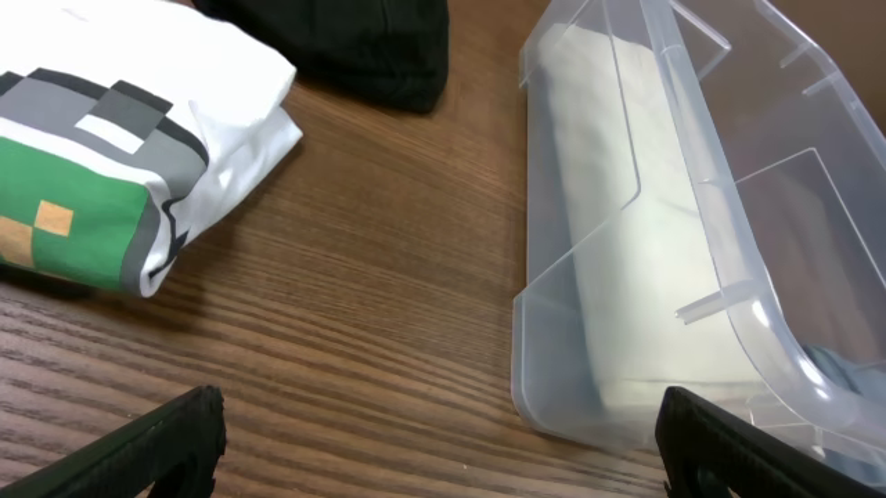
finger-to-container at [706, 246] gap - 10 centimeters.
